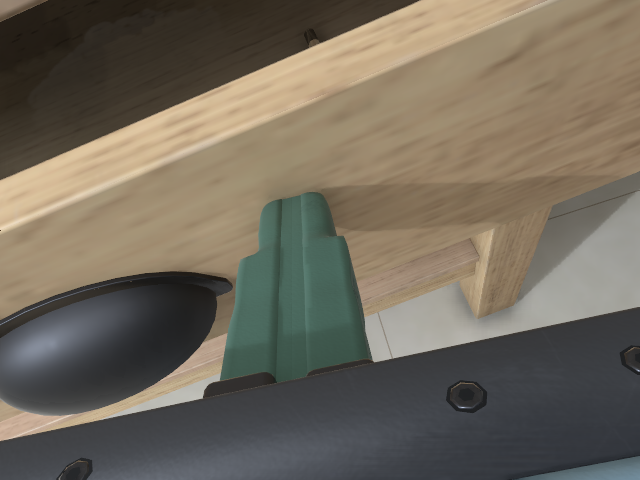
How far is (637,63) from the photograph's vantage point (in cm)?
14.5

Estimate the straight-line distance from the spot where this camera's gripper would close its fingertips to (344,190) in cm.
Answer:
1.8

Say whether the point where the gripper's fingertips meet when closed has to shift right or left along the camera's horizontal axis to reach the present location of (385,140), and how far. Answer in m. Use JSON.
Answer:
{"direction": "right", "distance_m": 0.025}

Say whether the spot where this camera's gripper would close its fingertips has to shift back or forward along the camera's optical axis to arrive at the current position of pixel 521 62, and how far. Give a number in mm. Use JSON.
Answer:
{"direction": "back", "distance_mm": 23}

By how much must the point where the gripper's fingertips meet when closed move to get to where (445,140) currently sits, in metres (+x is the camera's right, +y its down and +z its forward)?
(0.045, -0.025, -0.004)

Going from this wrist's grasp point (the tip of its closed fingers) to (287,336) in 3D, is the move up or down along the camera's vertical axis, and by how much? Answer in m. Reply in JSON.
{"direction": "down", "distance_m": 0.024}

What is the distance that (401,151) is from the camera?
0.481ft

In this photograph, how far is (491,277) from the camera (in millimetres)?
667

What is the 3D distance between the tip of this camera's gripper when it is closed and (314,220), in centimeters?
2.3

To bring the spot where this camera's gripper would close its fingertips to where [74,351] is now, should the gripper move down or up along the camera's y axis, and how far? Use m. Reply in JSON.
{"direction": "down", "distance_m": 0.041}

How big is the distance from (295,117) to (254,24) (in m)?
0.20

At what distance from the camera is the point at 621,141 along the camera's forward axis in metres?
0.18

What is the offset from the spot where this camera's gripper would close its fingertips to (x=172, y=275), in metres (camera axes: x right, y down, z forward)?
(-0.044, 0.017, 0.011)

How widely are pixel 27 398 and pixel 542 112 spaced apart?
7.66 inches

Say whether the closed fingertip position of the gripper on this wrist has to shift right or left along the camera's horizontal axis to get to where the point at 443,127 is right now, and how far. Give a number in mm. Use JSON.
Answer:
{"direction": "right", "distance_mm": 43}

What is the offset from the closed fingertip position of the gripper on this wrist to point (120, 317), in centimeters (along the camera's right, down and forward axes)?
(-5.9, 3.1, 0.6)

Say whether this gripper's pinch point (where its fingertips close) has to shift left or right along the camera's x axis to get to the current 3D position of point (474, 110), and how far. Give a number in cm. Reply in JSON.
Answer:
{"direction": "right", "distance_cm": 5.1}

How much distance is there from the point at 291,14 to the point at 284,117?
20.1cm

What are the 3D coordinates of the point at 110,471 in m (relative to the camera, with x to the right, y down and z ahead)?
(-0.026, 0.029, 0.061)

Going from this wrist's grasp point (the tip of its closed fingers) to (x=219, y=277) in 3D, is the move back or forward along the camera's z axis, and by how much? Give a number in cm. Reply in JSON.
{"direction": "forward", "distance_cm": 2.4}
